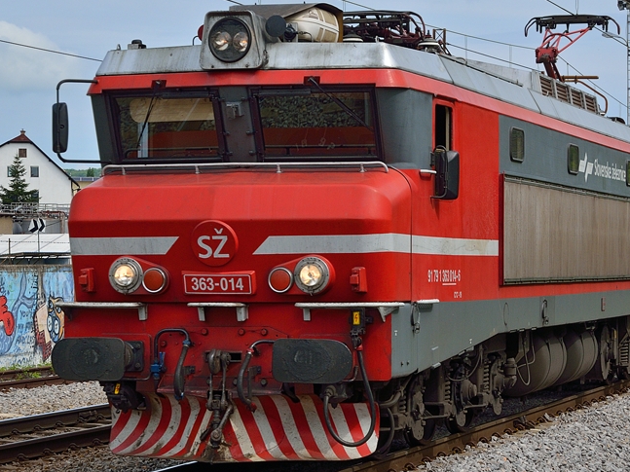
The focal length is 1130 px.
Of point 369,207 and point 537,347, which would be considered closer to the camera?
point 369,207

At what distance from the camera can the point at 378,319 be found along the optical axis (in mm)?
9158

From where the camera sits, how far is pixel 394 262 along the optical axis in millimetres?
9303

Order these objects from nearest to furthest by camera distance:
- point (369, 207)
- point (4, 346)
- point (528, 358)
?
point (369, 207), point (528, 358), point (4, 346)

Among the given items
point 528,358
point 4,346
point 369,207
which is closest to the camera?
point 369,207

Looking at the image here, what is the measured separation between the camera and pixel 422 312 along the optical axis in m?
9.83

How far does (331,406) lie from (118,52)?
3.79 m

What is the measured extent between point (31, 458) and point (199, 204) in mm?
3613

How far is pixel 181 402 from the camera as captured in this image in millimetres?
9781

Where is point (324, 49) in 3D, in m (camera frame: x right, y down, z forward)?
(0.09, -1.63, 9.89)

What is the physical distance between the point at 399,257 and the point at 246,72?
211 centimetres

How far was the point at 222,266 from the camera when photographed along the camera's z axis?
30.9 feet

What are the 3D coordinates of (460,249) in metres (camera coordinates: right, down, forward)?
(1.37, 0.13, 10.67)

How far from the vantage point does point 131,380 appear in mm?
9729

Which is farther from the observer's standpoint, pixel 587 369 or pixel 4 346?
pixel 4 346

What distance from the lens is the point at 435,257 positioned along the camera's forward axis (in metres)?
10.1

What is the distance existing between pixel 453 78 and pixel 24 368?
13.6 m

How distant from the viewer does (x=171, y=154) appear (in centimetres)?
1028

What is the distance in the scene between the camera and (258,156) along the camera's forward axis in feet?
32.6

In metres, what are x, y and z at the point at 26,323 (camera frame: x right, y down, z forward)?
(-5.79, 1.76, 23.51)

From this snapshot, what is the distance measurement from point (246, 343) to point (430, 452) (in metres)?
2.63

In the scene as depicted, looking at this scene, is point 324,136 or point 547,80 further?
point 547,80

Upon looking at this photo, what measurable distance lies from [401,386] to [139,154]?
314 centimetres
